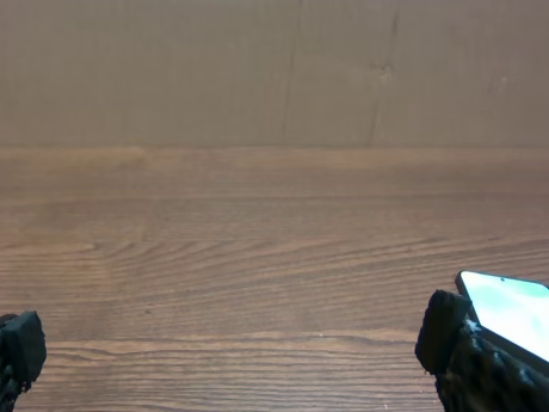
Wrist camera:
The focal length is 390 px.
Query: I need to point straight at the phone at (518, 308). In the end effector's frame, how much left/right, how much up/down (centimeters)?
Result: 25.4 centimeters right, 15.3 centimeters down.
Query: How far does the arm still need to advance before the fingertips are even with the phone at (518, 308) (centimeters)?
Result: 17.9 centimeters.
